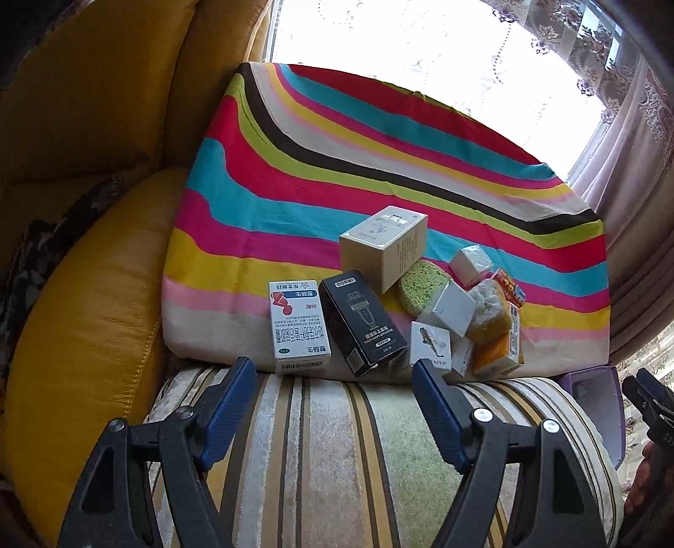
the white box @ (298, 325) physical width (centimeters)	4.0
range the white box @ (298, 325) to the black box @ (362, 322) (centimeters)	5.0
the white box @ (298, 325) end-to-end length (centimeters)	7.0
